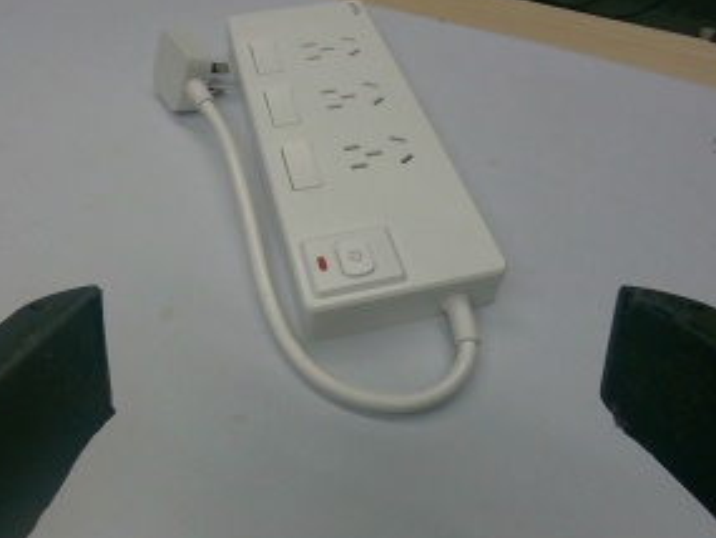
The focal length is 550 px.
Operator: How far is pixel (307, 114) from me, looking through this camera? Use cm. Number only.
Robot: 27.4
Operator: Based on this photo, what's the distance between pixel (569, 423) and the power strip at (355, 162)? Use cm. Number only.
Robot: 14.2
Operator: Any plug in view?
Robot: yes
